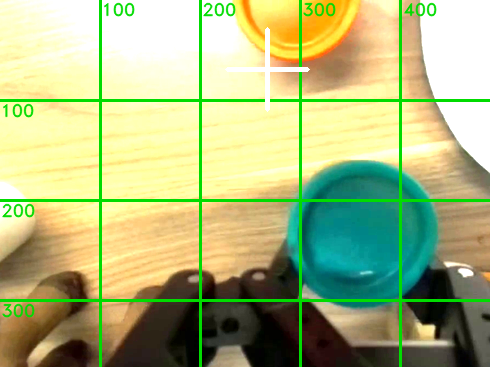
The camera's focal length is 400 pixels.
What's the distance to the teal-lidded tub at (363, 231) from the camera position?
14.1 cm
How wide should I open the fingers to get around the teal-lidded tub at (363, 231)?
5.0 cm
